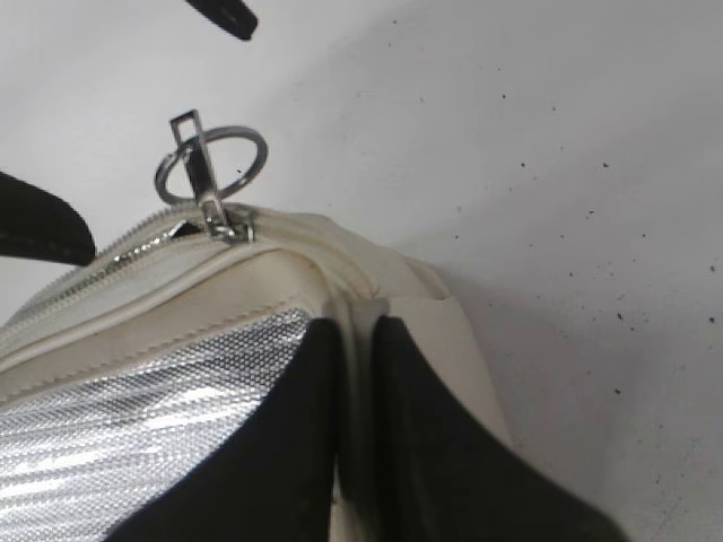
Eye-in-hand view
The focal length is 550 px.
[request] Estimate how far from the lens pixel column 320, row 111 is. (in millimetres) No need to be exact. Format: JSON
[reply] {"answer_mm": 216}
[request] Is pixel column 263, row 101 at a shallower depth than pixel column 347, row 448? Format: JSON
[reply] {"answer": false}
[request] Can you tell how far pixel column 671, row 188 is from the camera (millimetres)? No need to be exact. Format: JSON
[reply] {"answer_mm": 177}
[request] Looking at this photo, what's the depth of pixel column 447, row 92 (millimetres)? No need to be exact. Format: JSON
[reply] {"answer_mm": 199}
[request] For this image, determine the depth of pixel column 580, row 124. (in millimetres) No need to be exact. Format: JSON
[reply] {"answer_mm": 185}
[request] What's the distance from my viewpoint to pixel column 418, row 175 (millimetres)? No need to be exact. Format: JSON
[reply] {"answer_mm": 202}
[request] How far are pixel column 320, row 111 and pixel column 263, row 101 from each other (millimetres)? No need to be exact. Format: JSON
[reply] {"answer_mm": 27}
